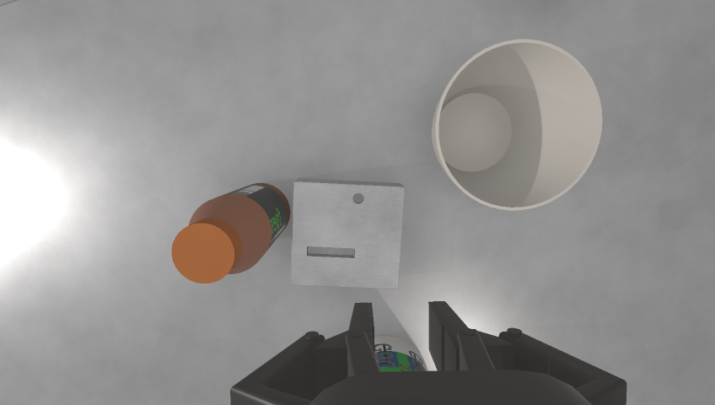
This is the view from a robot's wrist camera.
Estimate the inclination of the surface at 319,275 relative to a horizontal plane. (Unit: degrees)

0 degrees

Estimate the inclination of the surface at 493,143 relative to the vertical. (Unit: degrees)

90 degrees

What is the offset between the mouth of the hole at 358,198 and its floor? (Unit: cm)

0.6 cm

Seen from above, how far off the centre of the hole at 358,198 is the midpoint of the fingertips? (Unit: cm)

4.4 cm

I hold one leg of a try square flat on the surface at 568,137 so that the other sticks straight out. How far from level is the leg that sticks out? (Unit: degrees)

10 degrees

